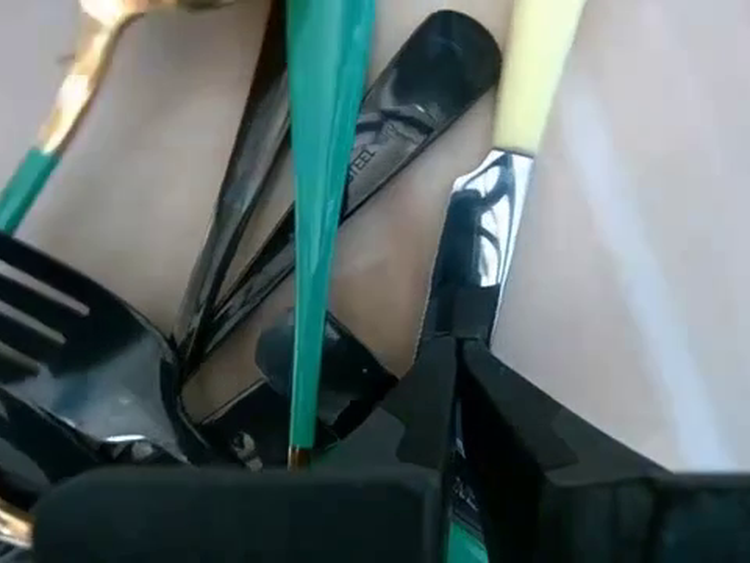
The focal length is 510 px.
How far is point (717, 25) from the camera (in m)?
0.103
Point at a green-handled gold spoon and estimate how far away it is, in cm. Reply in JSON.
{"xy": [22, 190], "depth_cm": 10.9}
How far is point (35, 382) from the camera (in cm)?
10.9
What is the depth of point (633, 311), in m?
0.115
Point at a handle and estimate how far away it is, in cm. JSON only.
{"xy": [546, 33], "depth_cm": 10.8}
